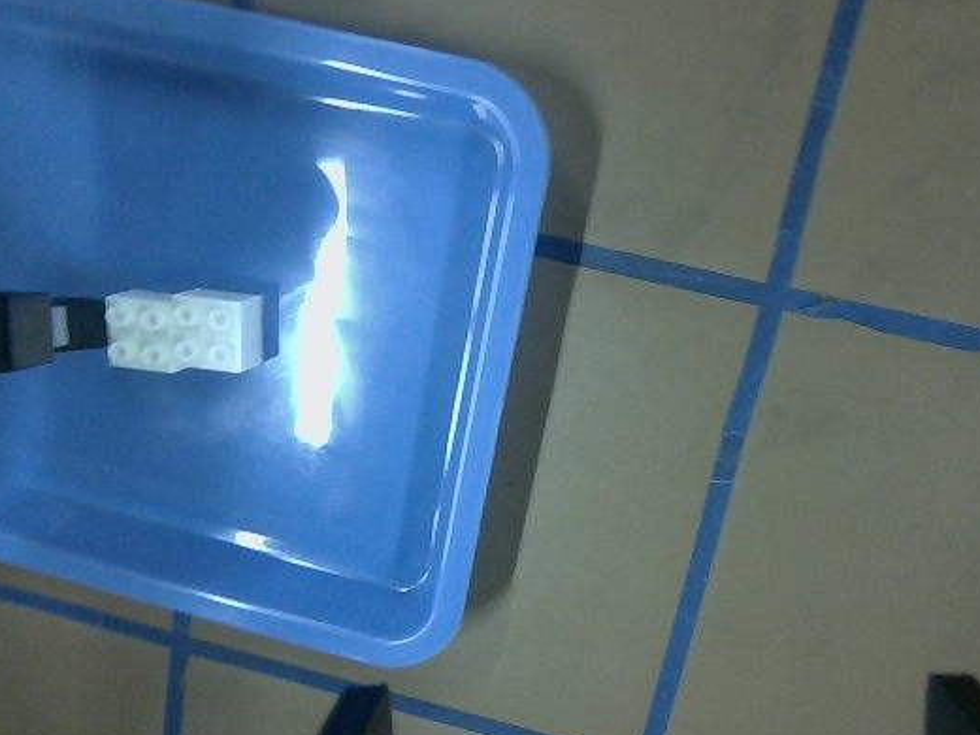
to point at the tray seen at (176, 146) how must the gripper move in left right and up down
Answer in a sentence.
The end effector points straight at the tray after shifting 194 mm left and 136 mm up.
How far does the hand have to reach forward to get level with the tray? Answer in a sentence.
Along the tool axis, the tray sits beyond the tool tip by 242 mm.
